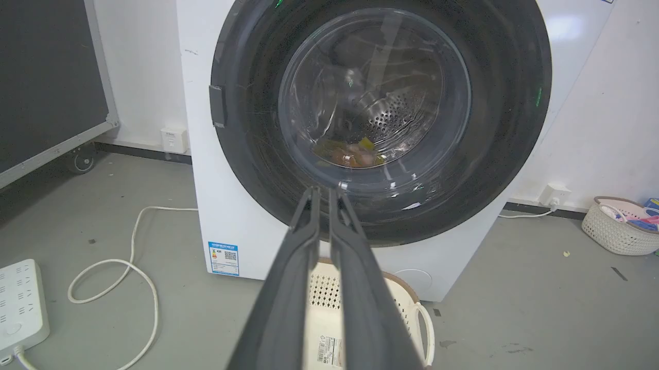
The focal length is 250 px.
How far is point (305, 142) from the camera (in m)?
0.47
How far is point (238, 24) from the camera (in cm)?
33.1
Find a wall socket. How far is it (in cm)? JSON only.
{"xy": [554, 190], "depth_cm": 106.4}
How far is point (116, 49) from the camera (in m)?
0.88
